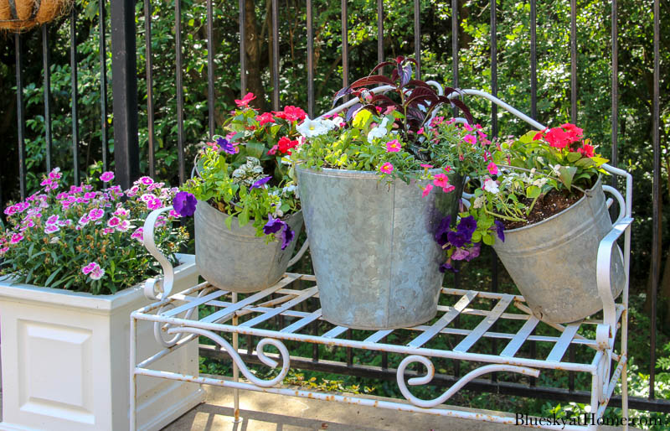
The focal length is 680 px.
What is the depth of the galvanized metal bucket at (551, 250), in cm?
146.0
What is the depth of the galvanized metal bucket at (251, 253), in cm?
174.1
